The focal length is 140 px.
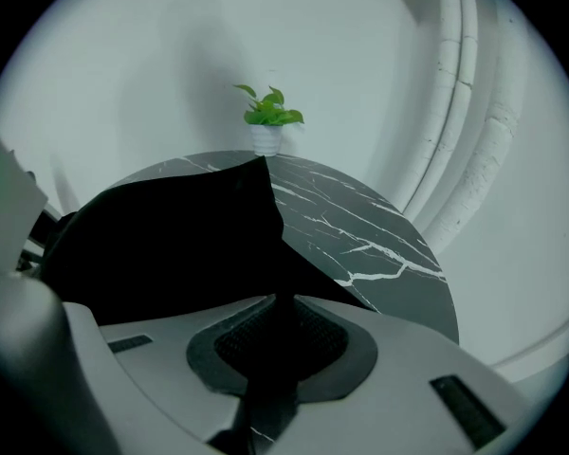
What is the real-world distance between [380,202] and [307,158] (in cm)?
38.4

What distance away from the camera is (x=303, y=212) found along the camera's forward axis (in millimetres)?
217

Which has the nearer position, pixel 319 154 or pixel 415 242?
pixel 415 242

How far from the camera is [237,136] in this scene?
0.45 metres

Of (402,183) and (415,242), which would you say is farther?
(402,183)

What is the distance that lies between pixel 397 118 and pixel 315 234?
0.76 metres

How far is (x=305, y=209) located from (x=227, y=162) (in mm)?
293

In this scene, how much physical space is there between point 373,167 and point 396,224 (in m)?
0.57

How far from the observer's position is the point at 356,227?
20.2 cm

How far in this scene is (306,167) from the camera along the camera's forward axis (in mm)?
393

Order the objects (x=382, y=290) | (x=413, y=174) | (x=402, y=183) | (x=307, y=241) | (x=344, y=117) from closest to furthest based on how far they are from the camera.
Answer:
1. (x=382, y=290)
2. (x=307, y=241)
3. (x=413, y=174)
4. (x=402, y=183)
5. (x=344, y=117)

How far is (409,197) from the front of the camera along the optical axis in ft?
1.22

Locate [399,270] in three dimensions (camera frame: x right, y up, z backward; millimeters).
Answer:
(142, -53, -145)

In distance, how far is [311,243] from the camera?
0.557 feet

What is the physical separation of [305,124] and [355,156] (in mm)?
282

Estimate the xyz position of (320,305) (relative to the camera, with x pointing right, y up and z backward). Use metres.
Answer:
(0.023, -0.051, -0.085)

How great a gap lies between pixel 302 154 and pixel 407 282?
55.6 centimetres

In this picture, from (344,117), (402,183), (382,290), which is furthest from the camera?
(344,117)

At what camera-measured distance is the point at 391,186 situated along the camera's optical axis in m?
0.69

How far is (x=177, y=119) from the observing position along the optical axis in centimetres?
35.5

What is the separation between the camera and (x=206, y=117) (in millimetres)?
382

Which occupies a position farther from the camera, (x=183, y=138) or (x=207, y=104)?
(x=183, y=138)

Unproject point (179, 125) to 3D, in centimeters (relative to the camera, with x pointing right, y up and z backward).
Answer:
(-36.4, 35.5, -36.9)
